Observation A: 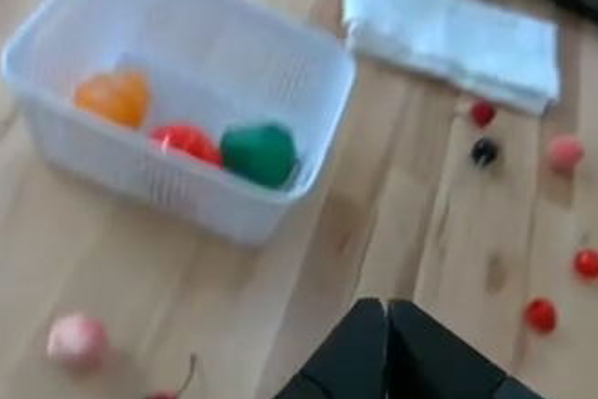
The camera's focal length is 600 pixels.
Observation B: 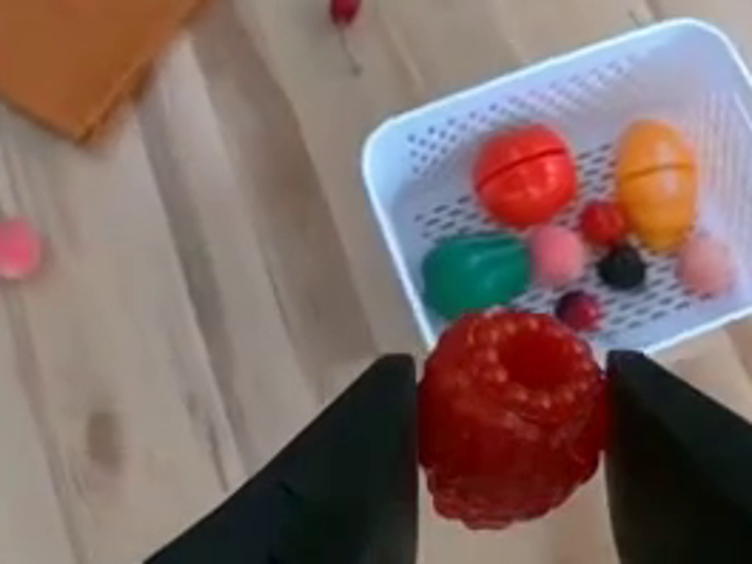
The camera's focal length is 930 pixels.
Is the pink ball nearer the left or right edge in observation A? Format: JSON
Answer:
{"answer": "left"}
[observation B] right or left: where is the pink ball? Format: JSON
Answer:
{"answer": "right"}
